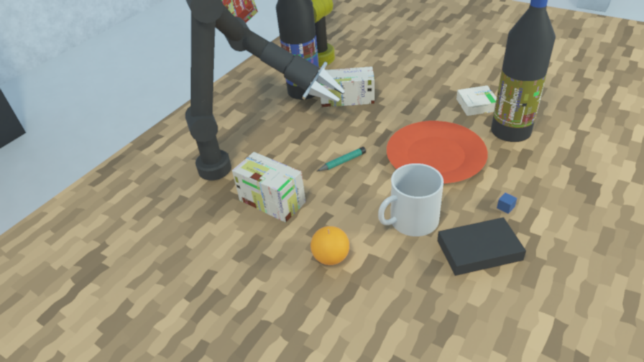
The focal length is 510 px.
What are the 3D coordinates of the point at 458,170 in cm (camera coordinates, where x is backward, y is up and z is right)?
(-105.9, 2.2, 28.3)

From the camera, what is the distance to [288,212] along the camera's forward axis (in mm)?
992

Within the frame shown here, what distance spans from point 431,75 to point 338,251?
67.5 centimetres

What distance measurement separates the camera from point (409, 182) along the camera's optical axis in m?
0.973

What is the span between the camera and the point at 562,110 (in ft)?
3.923

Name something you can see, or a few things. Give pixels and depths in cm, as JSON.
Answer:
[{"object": "box", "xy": [476, 100], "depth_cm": 120.7}, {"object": "mug", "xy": [414, 209], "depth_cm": 90.0}]

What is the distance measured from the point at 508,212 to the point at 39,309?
0.864m

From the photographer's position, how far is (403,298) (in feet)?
2.786

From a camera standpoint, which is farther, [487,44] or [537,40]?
[487,44]

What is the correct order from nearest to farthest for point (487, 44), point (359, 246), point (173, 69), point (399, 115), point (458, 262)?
point (458, 262), point (359, 246), point (399, 115), point (487, 44), point (173, 69)

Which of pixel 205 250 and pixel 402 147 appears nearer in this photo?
pixel 205 250

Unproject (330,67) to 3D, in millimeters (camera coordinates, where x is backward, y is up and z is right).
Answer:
(-1425, 318, 23)

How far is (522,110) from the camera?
1067 millimetres

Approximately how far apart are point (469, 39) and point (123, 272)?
1125 mm

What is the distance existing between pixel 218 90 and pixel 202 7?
0.516 m

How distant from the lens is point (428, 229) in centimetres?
94.0

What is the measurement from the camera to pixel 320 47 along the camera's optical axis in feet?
4.611

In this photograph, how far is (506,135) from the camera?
1120 millimetres
